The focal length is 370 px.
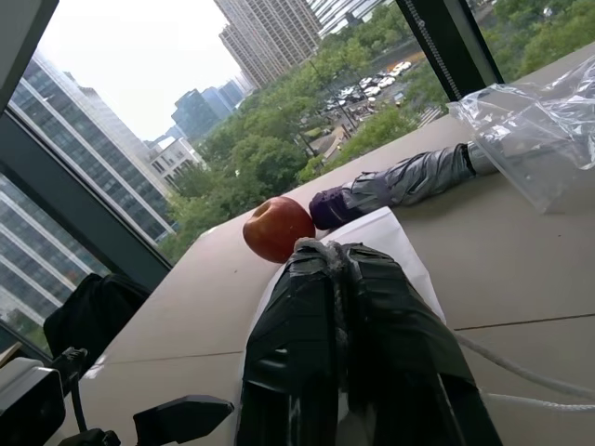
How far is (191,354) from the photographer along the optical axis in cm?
47.0

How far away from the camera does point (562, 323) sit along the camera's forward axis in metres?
0.202

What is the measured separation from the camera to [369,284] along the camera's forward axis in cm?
7.0

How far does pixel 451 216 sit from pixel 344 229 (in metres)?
0.103

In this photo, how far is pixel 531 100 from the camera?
0.344m

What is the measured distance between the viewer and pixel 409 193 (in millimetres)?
382

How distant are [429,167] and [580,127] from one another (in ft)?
0.398

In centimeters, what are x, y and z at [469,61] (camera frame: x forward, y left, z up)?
(61.6, -29.7, 27.7)

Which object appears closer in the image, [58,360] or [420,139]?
[58,360]

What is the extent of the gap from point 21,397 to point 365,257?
0.665 ft

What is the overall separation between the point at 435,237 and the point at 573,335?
6.10 inches

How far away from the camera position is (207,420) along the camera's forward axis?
235mm

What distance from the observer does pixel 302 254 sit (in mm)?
93

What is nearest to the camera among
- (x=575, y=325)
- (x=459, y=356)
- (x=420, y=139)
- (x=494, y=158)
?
(x=459, y=356)

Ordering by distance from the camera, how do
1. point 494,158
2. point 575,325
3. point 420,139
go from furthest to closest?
point 420,139 > point 494,158 > point 575,325

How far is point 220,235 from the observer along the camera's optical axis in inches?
31.22

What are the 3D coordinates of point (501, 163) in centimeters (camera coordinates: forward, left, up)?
(32.1, -18.3, 5.4)

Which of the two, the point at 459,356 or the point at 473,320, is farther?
the point at 473,320

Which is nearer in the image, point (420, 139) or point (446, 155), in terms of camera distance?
point (446, 155)

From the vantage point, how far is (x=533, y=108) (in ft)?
1.076

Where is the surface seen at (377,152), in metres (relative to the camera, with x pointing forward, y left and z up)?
(0.578, -0.134, 0.114)

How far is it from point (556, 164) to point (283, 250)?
28.4cm

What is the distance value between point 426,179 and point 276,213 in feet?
0.578
